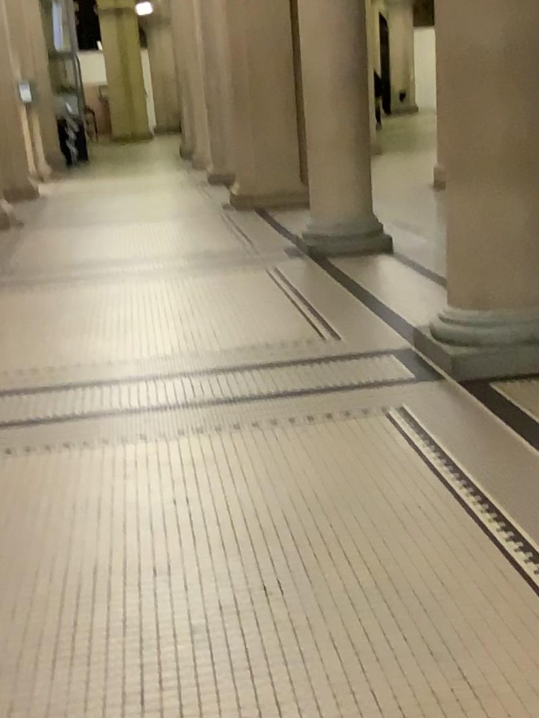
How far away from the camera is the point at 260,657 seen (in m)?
2.63

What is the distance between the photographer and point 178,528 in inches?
137

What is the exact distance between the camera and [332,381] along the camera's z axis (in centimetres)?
498

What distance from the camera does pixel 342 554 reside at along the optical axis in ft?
10.5

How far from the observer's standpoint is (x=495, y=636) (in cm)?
264

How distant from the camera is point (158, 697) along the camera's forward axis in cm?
248

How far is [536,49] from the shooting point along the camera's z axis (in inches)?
190

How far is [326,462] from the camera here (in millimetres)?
3994

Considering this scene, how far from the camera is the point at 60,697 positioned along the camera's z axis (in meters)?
2.51
